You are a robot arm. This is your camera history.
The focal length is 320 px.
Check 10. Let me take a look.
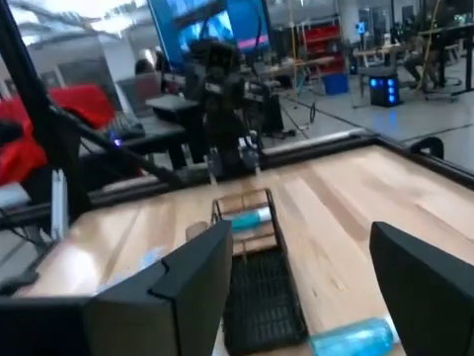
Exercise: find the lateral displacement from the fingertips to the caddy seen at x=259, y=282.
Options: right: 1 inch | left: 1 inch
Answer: left: 1 inch
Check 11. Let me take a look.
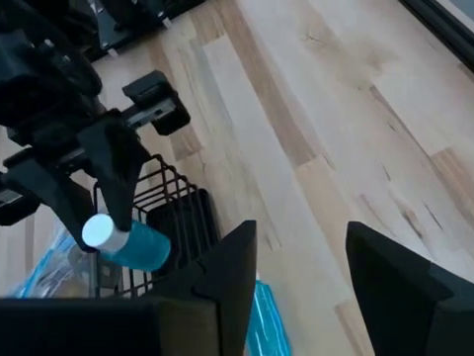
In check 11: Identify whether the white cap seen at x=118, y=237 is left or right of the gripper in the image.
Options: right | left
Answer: left
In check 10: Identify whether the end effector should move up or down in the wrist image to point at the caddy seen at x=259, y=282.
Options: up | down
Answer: down
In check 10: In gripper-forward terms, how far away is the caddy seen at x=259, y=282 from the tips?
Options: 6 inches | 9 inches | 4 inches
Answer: 9 inches
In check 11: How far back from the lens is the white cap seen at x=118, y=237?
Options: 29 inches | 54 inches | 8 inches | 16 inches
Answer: 8 inches
